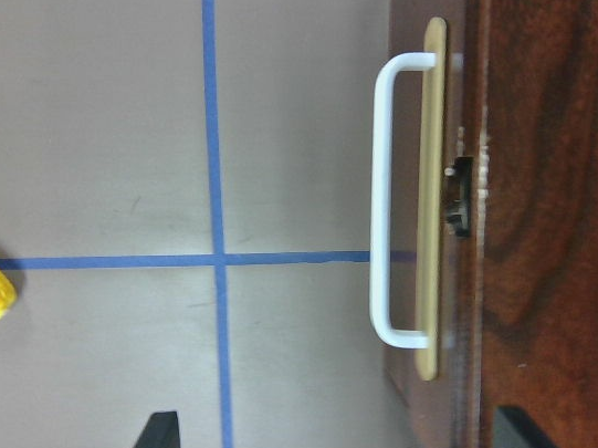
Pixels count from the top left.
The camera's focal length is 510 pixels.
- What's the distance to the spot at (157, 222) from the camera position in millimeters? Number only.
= 446
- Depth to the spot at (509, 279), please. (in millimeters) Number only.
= 251
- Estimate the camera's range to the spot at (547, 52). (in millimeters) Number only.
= 242
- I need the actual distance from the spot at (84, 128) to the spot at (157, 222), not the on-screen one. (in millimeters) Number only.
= 100
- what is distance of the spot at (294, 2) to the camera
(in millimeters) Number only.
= 437
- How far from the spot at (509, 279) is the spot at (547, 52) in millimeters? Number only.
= 108
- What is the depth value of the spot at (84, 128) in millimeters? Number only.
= 436
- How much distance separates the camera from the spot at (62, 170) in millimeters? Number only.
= 438
